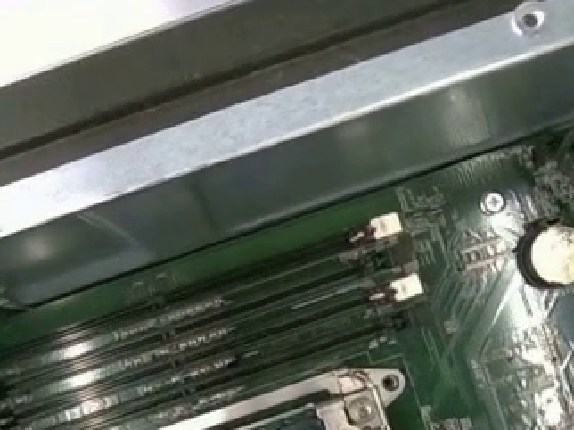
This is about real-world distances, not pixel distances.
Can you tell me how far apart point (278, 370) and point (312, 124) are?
0.15 metres

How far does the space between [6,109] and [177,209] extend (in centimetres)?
7.9

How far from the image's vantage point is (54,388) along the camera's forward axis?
0.23 meters

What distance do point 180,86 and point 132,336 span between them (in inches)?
6.12

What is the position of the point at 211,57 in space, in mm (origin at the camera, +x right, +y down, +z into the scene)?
(-10, -20, 94)

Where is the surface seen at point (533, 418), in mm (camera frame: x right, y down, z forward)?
(83, 68, 236)

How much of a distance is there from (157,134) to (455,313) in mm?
170

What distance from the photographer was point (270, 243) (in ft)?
0.79

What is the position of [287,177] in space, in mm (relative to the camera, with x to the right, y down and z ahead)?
(0, -9, 179)

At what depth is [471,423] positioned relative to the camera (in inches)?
9.25

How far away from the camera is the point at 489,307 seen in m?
0.24

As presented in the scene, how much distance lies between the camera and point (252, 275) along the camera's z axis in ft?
0.78

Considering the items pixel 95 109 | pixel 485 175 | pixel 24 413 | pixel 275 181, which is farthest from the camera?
pixel 485 175

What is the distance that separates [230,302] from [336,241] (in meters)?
0.04

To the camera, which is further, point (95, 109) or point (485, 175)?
point (485, 175)

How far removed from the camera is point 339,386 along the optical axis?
23.2 cm

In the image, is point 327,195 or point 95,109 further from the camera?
point 327,195

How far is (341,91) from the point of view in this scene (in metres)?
0.10

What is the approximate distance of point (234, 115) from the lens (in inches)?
3.72

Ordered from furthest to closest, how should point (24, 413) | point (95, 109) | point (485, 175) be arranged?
point (485, 175)
point (24, 413)
point (95, 109)

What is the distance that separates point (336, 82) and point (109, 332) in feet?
0.54

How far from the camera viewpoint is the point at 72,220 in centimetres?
9.7
